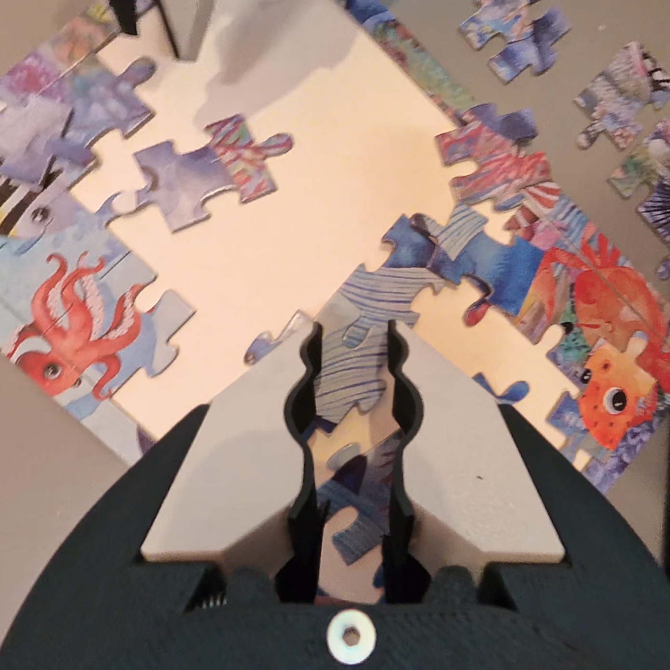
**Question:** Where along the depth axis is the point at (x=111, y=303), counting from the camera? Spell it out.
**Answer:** Sixteen centimetres.

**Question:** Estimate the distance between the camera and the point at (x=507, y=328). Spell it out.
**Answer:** Seventeen centimetres.

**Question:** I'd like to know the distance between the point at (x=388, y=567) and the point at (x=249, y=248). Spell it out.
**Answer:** Fifteen centimetres.

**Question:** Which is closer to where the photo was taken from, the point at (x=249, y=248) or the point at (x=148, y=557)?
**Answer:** The point at (x=148, y=557).

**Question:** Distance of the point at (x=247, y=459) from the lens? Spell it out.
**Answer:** Eight centimetres.

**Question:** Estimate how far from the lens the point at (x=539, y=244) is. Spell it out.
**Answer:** Eighteen centimetres.

